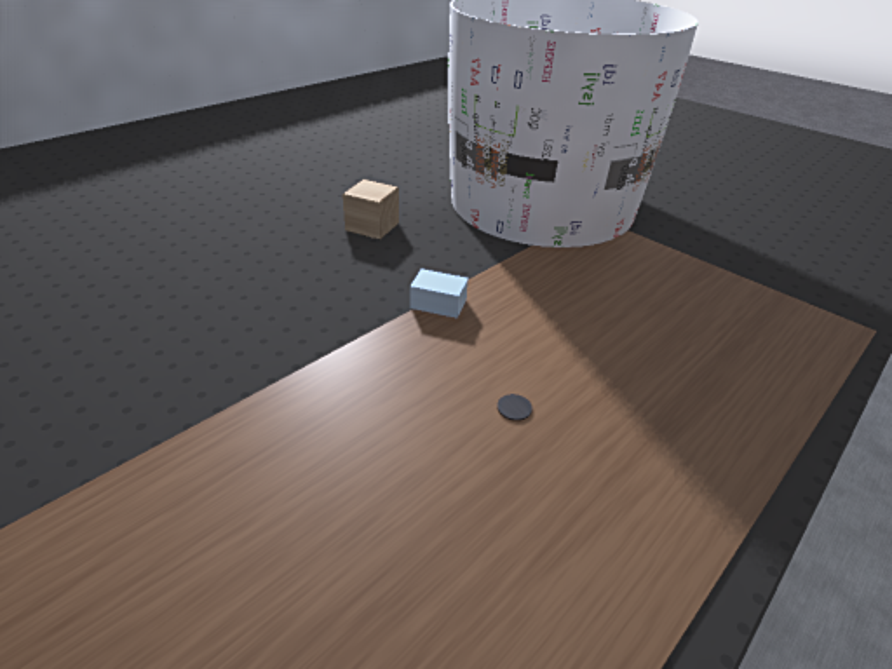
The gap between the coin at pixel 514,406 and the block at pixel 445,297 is 9.5 centimetres.
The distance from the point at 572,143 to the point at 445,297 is 17.7 centimetres.
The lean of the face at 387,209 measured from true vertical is 0 deg.
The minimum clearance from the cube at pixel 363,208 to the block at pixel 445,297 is 10.1 centimetres.
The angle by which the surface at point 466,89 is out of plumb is 2 deg.
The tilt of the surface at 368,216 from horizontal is 90 deg.
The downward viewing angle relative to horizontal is 38 deg.
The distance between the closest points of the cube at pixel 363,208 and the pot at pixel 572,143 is 6.2 centimetres.
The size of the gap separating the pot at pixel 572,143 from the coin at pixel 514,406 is 21.6 centimetres.
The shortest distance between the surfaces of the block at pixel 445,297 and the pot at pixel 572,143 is 11.4 centimetres.
